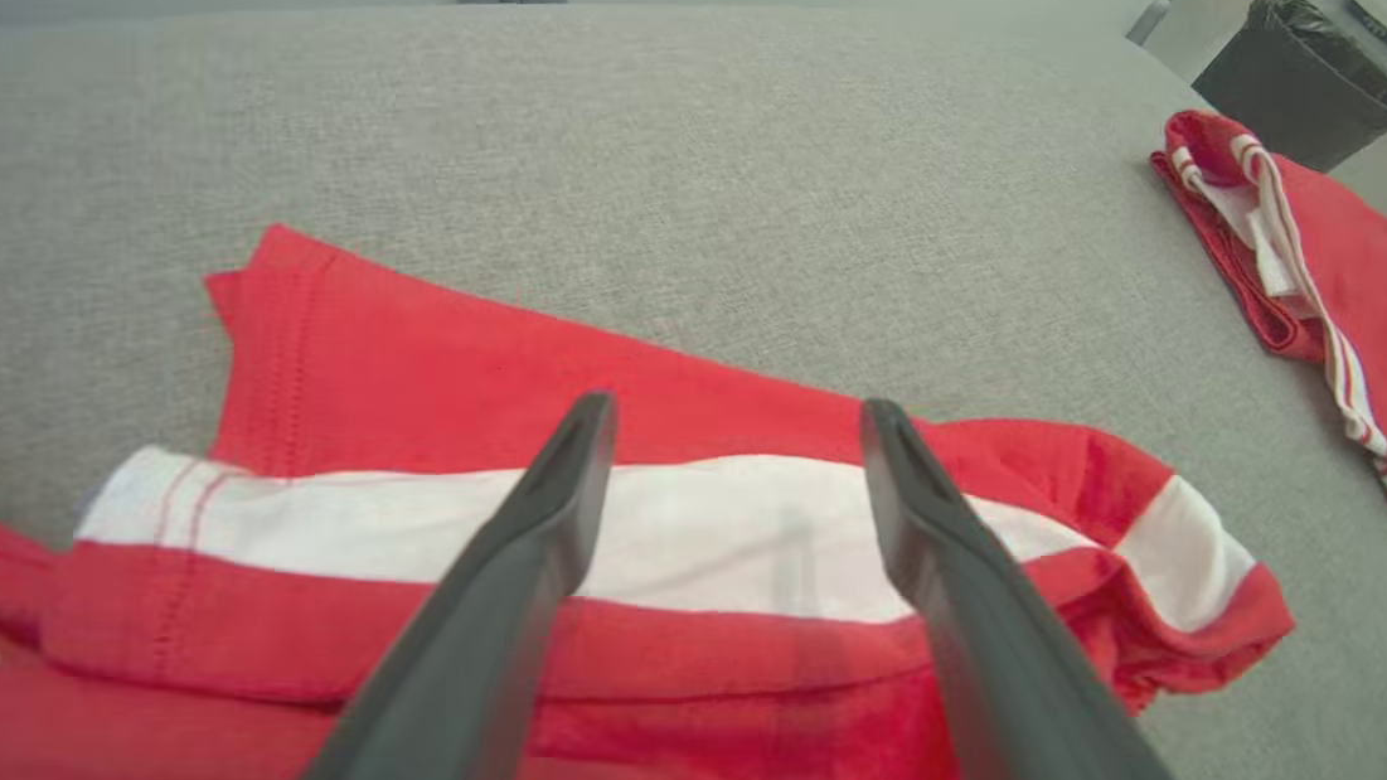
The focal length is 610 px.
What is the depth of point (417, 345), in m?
0.152
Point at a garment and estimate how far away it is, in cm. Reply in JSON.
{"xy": [1348, 280], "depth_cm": 30.7}
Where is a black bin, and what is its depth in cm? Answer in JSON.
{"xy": [1291, 81], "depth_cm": 90.4}
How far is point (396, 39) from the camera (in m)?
0.249
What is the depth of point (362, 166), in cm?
20.4
